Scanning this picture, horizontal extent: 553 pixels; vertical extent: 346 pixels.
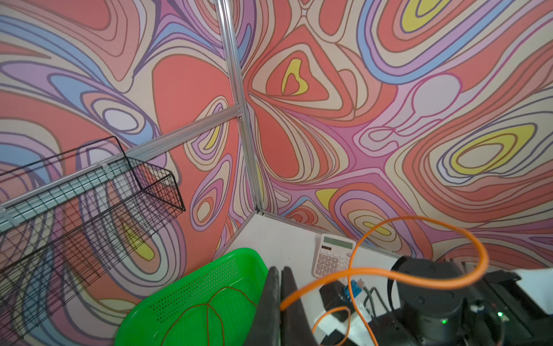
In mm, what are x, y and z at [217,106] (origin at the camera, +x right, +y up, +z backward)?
(-209, 203, -658)

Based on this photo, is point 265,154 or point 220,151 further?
point 265,154

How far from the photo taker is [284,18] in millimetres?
534

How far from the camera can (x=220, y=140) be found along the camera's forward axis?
27.42 inches

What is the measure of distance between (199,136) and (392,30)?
578mm

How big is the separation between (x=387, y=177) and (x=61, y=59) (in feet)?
2.624

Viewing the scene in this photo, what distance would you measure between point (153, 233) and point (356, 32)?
0.718 meters

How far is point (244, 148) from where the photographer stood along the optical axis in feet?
2.643

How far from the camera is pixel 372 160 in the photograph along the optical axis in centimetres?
59.7

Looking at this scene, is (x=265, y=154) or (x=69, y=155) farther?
(x=265, y=154)

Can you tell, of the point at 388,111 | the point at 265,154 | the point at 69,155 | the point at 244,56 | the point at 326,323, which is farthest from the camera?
the point at 265,154

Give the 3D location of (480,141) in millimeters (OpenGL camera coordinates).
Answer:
(478, 62, -457)

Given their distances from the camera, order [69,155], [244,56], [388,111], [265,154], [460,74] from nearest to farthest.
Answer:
[69,155]
[460,74]
[388,111]
[244,56]
[265,154]

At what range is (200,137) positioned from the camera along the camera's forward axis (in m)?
0.623

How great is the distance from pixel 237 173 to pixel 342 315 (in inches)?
25.52

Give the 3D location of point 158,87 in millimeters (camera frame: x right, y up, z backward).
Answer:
(-307, 197, -493)

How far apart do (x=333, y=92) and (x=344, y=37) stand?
12.8 centimetres

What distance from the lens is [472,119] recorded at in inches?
17.53

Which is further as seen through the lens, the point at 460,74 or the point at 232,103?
the point at 232,103

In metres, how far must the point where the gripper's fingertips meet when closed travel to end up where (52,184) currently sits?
0.451

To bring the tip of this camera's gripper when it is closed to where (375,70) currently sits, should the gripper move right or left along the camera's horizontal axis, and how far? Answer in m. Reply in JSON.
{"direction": "right", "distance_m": 0.247}

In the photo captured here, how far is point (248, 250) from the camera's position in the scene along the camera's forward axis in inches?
24.32

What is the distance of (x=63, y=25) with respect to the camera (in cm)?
34.5

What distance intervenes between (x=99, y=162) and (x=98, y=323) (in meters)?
0.355

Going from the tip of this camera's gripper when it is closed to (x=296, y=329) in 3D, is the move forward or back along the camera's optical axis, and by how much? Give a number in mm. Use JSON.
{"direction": "back", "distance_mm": 35}

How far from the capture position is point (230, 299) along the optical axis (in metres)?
0.587

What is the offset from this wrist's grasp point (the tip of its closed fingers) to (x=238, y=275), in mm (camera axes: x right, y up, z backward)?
(-130, -273, -539)
